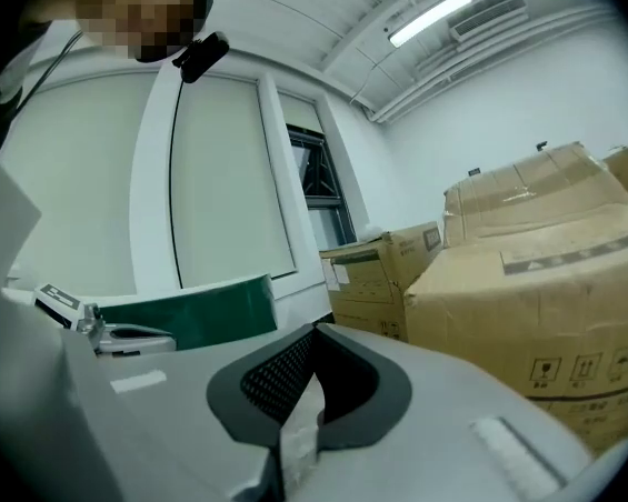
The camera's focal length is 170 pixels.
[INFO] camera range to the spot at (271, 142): 124.3 centimeters
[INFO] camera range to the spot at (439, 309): 17.0 centimeters
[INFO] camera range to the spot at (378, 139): 219.3 centimeters
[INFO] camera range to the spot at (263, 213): 118.5 centimeters
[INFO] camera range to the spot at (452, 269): 21.4 centimeters
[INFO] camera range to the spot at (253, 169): 119.2 centimeters
